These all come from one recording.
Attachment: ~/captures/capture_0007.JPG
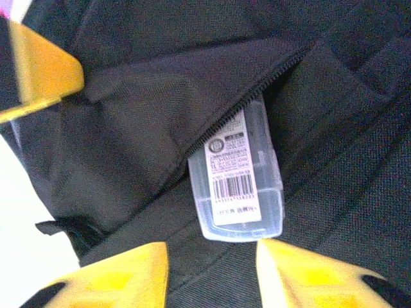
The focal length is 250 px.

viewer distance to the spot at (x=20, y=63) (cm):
11.3
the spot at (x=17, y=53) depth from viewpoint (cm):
11.2
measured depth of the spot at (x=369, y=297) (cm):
5.5
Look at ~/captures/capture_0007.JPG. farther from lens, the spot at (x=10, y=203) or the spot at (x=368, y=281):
spot at (x=10, y=203)
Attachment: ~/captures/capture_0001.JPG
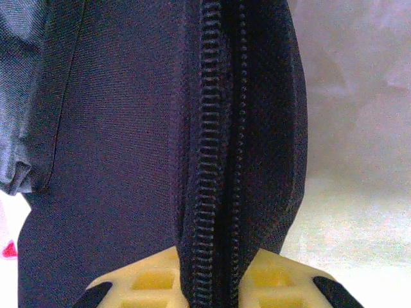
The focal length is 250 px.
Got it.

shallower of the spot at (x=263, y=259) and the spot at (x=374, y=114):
spot at (x=263, y=259)
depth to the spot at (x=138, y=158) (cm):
15.7
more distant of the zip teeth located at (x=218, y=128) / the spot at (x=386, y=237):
spot at (x=386, y=237)
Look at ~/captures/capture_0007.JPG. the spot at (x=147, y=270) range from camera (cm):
6.9
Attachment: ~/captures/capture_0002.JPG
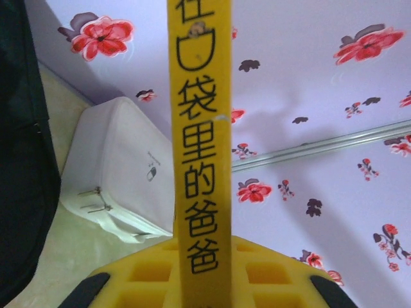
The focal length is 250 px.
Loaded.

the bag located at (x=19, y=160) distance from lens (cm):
29.2
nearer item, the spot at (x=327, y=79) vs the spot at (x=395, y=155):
spot at (x=327, y=79)
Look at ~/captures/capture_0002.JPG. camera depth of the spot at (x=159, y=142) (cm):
56.8
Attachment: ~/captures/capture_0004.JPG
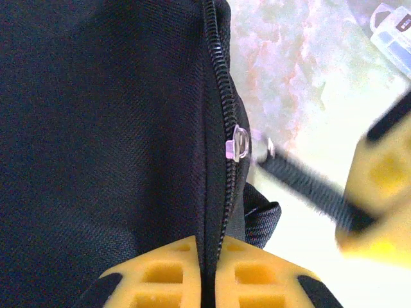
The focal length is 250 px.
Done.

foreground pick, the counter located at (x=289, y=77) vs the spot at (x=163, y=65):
spot at (x=163, y=65)
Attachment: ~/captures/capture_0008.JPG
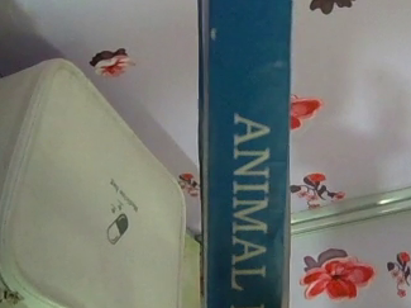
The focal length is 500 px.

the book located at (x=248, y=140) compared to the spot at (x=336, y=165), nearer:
book located at (x=248, y=140)
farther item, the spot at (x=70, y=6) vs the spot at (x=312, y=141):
spot at (x=312, y=141)
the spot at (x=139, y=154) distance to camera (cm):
53.6
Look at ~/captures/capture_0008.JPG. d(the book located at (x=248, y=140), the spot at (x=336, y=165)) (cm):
68.3
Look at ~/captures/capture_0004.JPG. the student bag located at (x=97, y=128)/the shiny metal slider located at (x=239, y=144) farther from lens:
student bag
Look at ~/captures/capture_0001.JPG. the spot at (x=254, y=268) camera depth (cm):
7.0
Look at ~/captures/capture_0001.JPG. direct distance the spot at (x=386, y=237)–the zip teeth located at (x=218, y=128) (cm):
9.2
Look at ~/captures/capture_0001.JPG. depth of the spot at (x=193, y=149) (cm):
6.2
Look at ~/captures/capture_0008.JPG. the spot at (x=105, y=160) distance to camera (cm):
47.3
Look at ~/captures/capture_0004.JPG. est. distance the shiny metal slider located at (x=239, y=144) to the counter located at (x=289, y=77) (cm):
15.3
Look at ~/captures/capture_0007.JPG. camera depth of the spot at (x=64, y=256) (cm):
31.4
